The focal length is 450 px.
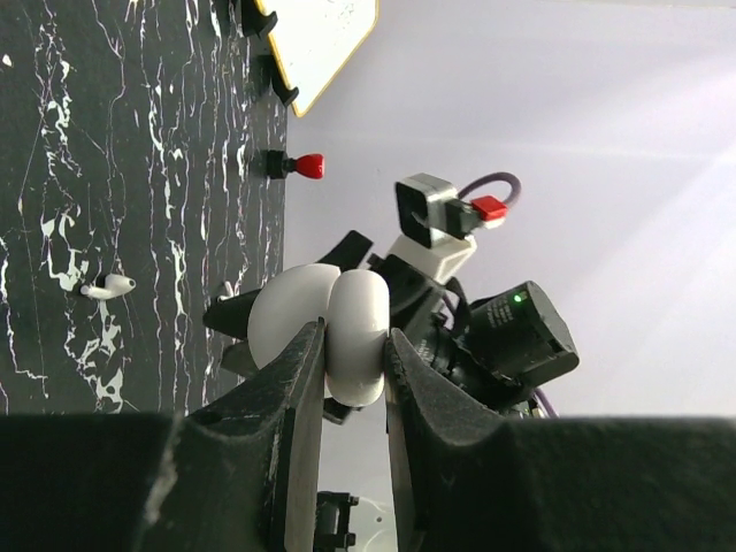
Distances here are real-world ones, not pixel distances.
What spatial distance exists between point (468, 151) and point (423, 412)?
2.435 ft

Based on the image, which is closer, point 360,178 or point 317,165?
point 317,165

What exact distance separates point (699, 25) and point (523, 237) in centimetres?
42.7

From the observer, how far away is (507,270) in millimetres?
778

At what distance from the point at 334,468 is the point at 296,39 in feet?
2.42

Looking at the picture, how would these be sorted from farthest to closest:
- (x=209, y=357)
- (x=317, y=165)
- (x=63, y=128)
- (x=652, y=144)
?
1. (x=652, y=144)
2. (x=317, y=165)
3. (x=209, y=357)
4. (x=63, y=128)

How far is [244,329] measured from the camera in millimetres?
281

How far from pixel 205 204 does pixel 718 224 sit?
810 millimetres

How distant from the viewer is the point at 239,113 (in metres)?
0.50

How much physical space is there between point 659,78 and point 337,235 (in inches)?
23.07

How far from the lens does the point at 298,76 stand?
0.62m

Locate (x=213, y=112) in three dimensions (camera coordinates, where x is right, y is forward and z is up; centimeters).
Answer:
(-13.7, 42.0, 15.7)

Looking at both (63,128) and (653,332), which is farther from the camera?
(653,332)

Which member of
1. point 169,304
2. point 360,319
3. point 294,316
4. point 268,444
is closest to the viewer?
point 268,444

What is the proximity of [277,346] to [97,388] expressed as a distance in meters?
0.17

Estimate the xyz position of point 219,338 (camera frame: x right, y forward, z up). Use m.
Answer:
(-0.147, 0.470, -0.062)

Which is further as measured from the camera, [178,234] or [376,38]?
[376,38]

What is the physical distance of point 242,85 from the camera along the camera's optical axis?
49.7 cm

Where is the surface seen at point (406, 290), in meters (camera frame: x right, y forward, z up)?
(0.027, 0.264, -0.006)

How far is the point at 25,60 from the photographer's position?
20.0cm

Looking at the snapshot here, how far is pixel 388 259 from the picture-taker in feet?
0.99

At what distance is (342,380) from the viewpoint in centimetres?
13.9

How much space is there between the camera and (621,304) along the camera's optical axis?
0.77 m
